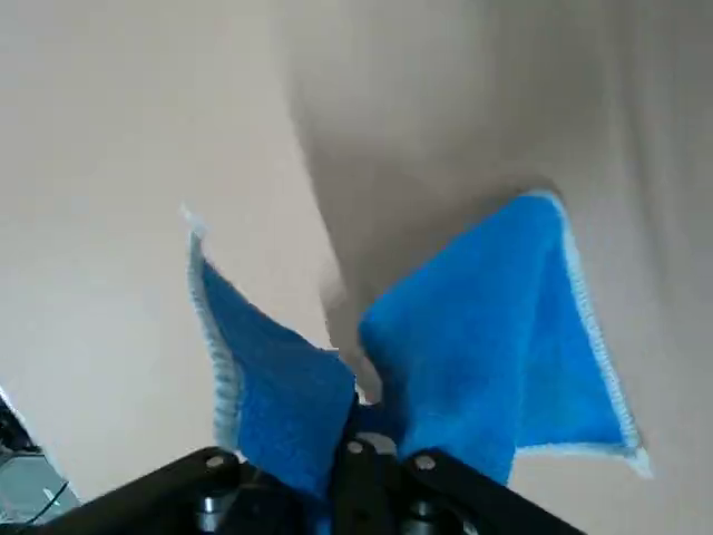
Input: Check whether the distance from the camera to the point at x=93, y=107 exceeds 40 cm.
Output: Nope
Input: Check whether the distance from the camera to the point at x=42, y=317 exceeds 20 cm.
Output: Yep
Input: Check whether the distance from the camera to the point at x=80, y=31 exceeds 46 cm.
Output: Nope
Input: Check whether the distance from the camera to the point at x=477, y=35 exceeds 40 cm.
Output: Nope
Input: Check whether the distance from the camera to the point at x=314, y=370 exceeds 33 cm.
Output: Nope
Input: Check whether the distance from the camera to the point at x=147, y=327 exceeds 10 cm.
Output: Yep
